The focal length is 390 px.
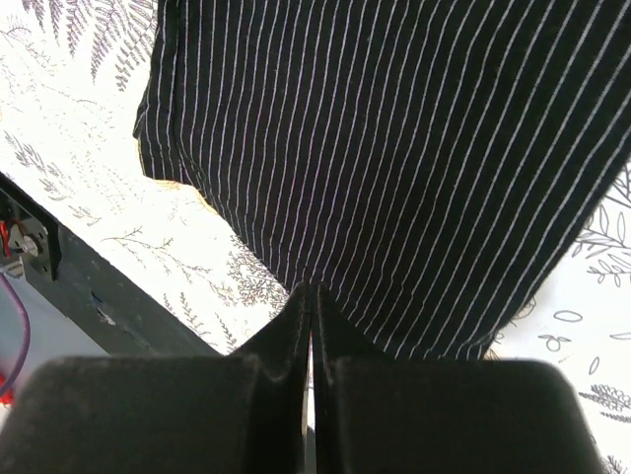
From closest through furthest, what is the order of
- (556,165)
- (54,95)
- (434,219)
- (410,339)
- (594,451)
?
(594,451), (556,165), (434,219), (410,339), (54,95)

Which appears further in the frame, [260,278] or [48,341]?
[48,341]

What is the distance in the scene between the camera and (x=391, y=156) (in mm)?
141

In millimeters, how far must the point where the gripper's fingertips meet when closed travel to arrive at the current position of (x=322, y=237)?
30

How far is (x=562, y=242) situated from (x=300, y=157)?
100 millimetres

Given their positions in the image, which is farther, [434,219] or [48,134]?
[48,134]

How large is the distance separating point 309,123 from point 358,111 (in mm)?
22

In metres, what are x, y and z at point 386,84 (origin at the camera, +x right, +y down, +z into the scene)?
(0.024, -0.053, 0.131)

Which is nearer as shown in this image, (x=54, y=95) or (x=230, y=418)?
(x=230, y=418)

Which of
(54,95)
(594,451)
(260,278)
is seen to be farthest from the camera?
(54,95)

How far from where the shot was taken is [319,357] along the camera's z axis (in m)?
0.079

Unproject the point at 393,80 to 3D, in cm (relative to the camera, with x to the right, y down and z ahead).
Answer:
(2.6, -5.4, 12.9)

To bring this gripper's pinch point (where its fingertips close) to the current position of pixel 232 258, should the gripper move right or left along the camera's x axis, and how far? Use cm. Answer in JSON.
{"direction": "left", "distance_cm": 4.5}

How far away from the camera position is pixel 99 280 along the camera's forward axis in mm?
308

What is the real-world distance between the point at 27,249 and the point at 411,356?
13.29 inches

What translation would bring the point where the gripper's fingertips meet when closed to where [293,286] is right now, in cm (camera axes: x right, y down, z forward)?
(-1.0, 0.3, 4.2)

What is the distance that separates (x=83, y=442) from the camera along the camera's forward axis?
0.030 metres

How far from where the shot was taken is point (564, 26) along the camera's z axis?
0.338 ft

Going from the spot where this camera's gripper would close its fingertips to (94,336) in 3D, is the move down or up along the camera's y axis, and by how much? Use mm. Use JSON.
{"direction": "down", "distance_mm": 69}

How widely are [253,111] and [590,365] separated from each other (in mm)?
163

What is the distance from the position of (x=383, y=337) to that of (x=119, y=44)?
192mm

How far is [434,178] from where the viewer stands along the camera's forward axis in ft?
0.446

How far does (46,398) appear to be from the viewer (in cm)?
3.2

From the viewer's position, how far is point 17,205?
0.318 meters

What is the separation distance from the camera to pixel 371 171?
14.7 centimetres

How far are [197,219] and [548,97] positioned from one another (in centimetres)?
17.3

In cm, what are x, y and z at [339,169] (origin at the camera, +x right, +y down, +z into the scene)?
(0.9, -2.8, 15.3)
